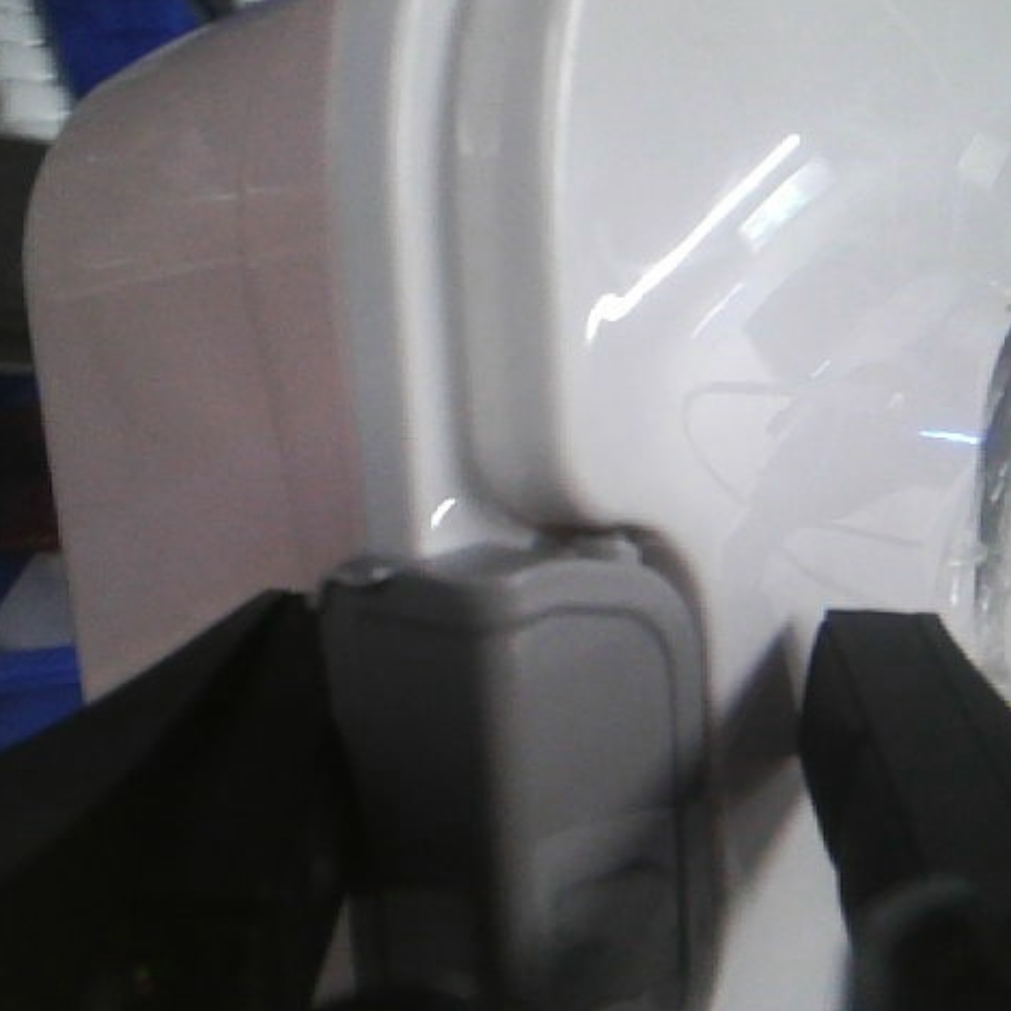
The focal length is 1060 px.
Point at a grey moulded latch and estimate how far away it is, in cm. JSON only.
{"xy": [518, 688], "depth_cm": 8.5}
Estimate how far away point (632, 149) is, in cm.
9.7
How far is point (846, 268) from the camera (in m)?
0.128
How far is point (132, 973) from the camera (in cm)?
7.1
